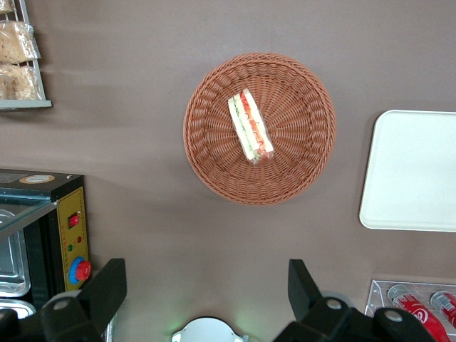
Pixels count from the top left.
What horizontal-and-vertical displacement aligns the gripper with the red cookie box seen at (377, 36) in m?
not in this picture

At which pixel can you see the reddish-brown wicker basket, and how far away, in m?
(206, 163), 0.58 m

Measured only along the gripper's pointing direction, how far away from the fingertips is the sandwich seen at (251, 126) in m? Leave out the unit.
0.34

